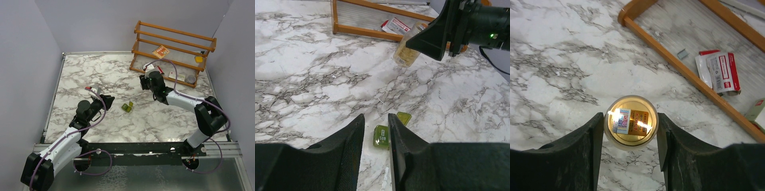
The vector from the pill box at 381,137 to the point at 298,163 has a length of 25.4 cm.
Of the pair the point at 340,50 and the point at 298,163, the one farther out is the point at 340,50.
The estimated depth of the pill box at 381,137 from the camera is 28.6 cm.
Looking at the point at 447,111 and the point at 381,173, what sits nearer the lens is the point at 381,173.
The range from the camera to the point at 423,93 is 42.3 cm.
